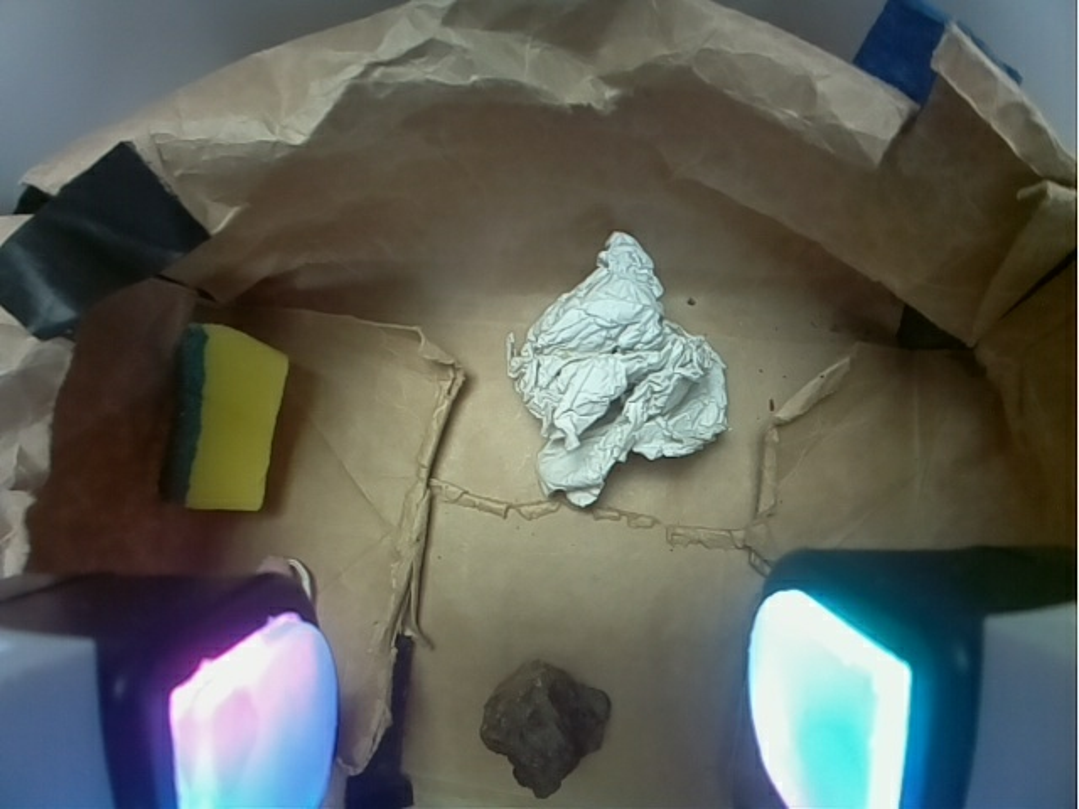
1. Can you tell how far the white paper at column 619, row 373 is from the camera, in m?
Estimated at 0.146 meters.
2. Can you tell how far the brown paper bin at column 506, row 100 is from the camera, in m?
Estimated at 0.114 meters.
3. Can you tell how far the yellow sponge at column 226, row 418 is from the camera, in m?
Estimated at 0.162 meters.
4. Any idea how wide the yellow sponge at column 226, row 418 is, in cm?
It measures about 2.9 centimeters.
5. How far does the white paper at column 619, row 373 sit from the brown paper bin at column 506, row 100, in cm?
Around 7.0 centimeters, point to point.
